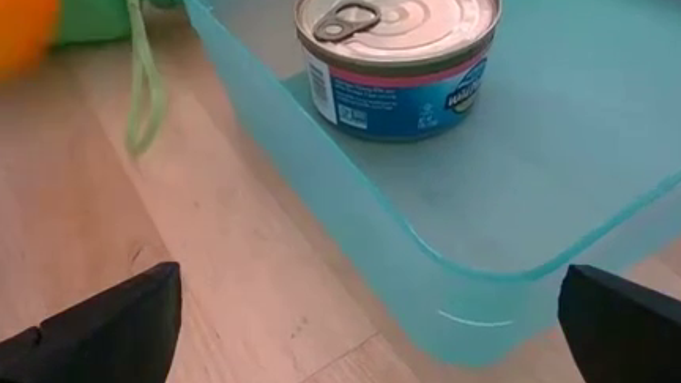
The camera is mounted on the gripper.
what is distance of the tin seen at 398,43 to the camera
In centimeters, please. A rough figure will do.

It's about 20 cm away.

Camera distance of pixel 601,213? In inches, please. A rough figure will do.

Roughly 8 in.

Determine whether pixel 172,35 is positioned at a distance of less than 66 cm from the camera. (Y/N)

Y

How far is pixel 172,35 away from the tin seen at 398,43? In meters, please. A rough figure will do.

They're about 0.16 m apart.

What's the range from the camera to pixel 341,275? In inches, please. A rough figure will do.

Looks like 7 in.

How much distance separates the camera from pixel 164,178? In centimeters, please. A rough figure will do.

Estimated at 22 cm.

